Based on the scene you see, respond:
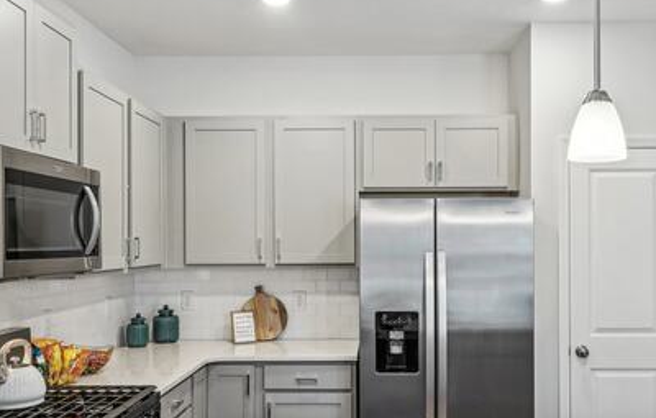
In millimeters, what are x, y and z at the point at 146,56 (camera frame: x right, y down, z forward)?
(-1129, -951, 4449)

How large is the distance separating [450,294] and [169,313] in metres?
1.78

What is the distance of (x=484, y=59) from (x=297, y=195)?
1434mm

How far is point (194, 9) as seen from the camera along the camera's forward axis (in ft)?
11.5

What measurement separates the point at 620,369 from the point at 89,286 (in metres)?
2.80

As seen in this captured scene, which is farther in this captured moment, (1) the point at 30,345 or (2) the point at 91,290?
(2) the point at 91,290

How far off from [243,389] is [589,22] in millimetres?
2633

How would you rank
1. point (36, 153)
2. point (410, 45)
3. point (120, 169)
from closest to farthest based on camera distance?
point (36, 153), point (120, 169), point (410, 45)

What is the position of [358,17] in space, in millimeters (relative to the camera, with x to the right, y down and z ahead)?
(159, -981, 3593)

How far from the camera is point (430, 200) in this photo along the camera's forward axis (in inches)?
135

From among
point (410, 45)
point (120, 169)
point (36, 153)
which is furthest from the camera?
point (410, 45)

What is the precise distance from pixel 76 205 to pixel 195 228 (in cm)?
148

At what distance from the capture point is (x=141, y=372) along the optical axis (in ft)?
10.6

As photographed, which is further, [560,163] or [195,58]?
[195,58]

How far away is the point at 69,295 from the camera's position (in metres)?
3.46

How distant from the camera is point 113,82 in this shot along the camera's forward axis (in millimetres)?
4088

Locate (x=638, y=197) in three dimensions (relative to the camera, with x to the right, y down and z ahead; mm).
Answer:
(1609, -60, 3516)

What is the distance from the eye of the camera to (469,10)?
3.46 metres

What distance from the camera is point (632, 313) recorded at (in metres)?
3.49

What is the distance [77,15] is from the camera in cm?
362

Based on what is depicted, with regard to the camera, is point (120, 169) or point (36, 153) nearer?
point (36, 153)

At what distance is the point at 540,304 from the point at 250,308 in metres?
1.74

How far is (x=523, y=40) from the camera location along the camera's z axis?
12.5 ft
